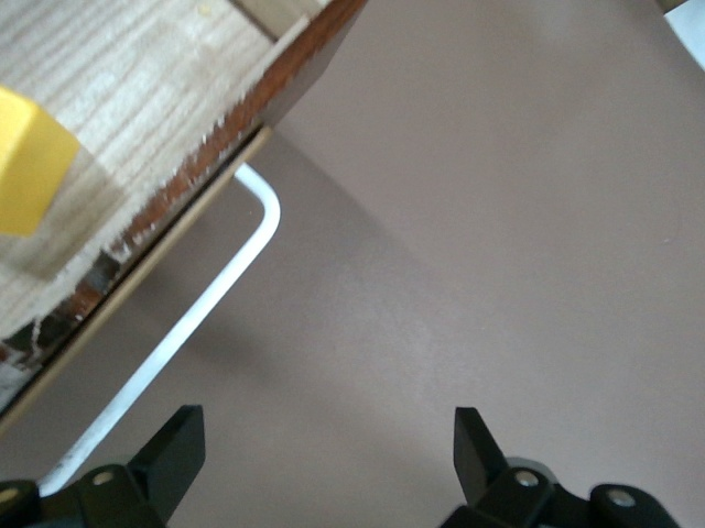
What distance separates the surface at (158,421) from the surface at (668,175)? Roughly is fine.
53 centimeters.

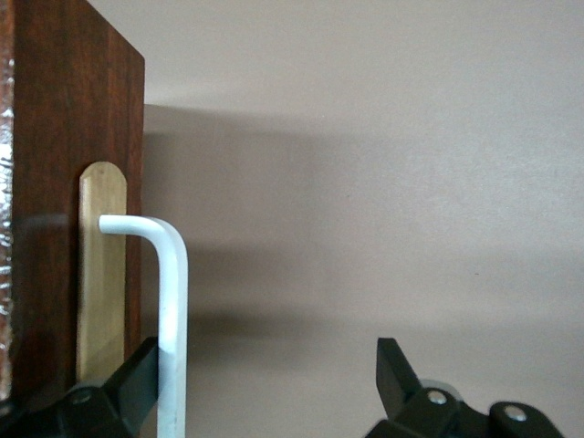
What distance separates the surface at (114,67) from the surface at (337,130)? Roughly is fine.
16 centimeters.

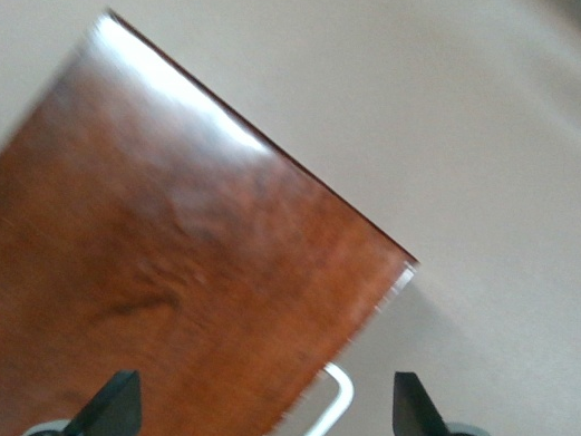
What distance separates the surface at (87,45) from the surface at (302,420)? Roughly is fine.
41 centimeters.

